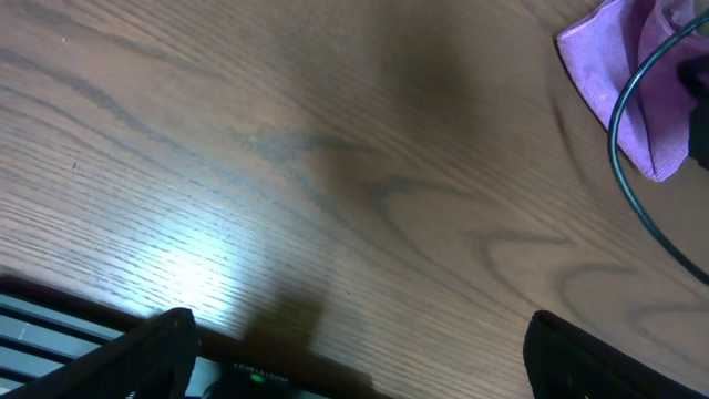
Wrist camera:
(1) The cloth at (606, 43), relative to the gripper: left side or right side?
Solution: To bring the tool in line with the cloth at (606, 43), nudge it right.
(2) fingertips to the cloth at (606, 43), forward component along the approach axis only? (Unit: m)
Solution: The approach-axis offset between the TCP and the cloth at (606, 43) is 0.316 metres.
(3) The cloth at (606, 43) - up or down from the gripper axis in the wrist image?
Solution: Going by the hand-eye camera, the hand must shift toward the cloth at (606, 43) up.
